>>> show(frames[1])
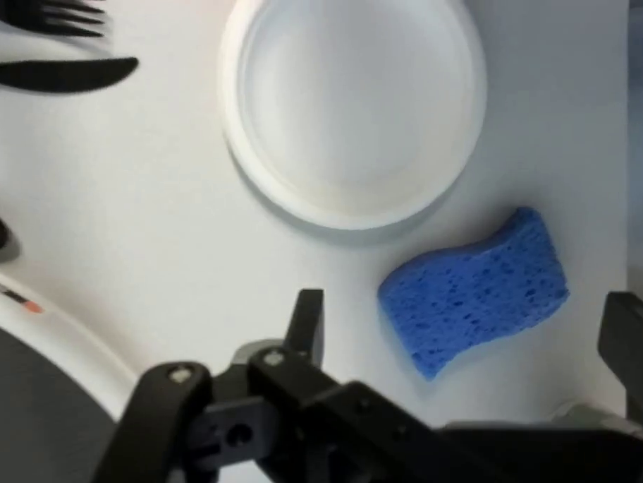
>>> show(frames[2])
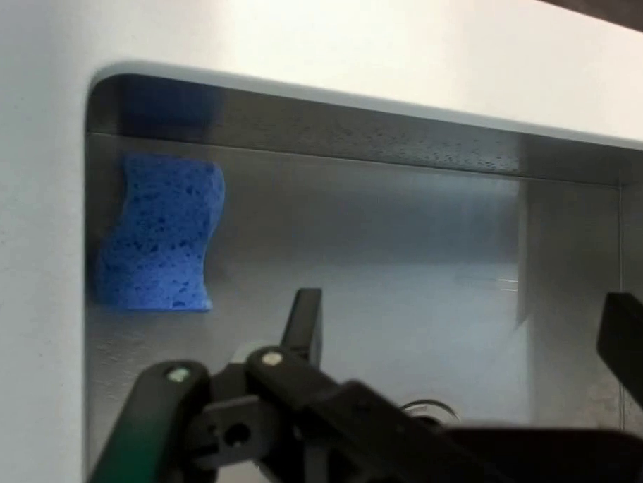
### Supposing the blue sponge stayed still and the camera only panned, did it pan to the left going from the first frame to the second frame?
No.

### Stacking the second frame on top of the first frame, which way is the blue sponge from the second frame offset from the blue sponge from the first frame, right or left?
Left.

